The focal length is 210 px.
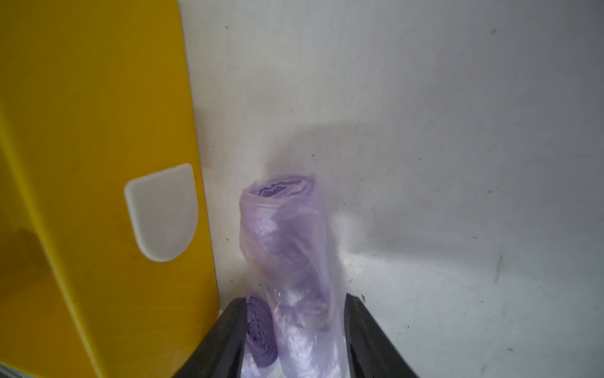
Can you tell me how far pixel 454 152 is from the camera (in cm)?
8.8

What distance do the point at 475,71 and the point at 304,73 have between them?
6.6 centimetres

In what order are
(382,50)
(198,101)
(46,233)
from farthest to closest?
(198,101) → (382,50) → (46,233)

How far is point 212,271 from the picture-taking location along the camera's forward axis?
5.49 inches

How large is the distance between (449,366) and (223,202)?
0.153 metres

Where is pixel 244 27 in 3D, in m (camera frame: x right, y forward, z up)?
(-0.023, 0.094, 0.067)

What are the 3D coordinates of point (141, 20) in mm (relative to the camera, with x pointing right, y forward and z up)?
(-60, 82, 61)

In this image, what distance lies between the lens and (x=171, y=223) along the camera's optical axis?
95 mm

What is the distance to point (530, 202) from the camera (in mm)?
86

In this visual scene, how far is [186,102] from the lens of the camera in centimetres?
10.7

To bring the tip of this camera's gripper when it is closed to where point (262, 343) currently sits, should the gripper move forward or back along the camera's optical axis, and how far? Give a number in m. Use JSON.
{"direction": "forward", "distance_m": 0.021}

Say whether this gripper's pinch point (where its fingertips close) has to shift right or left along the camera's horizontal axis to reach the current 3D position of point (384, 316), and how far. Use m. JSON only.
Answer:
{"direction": "right", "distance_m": 0.050}

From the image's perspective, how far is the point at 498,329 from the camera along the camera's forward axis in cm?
10.4

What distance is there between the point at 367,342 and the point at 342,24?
0.359ft

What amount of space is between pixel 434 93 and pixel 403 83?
1.3 cm

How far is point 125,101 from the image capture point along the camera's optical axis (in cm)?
7.8

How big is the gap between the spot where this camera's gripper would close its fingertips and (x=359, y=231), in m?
0.046

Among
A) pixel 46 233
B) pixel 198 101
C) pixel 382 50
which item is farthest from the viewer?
pixel 198 101

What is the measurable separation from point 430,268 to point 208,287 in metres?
0.129

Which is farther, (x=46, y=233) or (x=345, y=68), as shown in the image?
(x=345, y=68)

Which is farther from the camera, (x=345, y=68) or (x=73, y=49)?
(x=345, y=68)

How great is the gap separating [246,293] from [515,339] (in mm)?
146

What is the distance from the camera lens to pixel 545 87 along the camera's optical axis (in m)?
0.076

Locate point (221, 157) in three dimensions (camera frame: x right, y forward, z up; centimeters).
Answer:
(-4.1, 11.7, 1.6)

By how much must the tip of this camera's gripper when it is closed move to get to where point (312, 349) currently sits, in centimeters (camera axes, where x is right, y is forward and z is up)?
(0.7, 0.4, -1.9)

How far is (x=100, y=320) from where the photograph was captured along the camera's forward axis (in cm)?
7.7

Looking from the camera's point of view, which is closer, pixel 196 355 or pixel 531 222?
pixel 196 355
